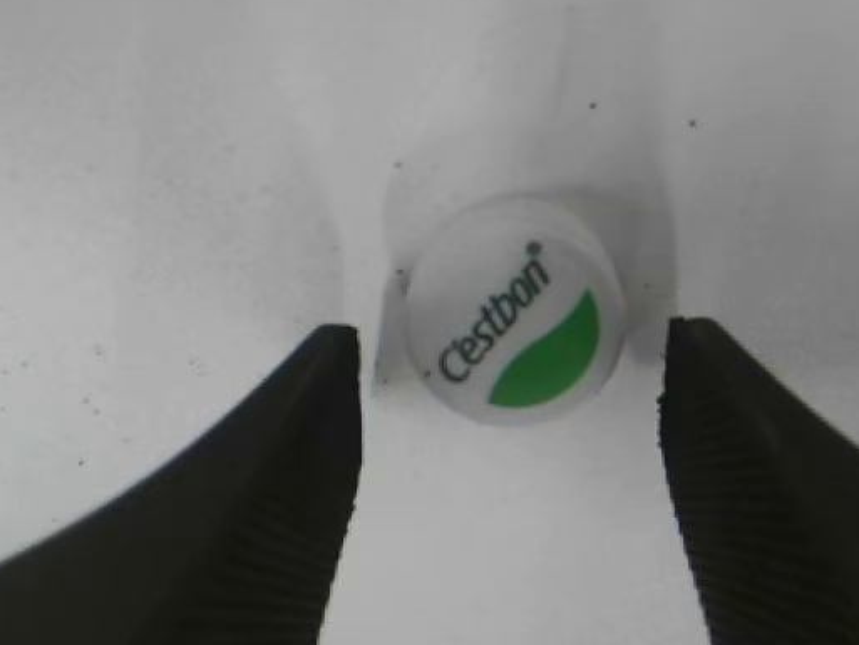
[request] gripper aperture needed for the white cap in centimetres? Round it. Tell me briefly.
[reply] Roughly 3 cm.
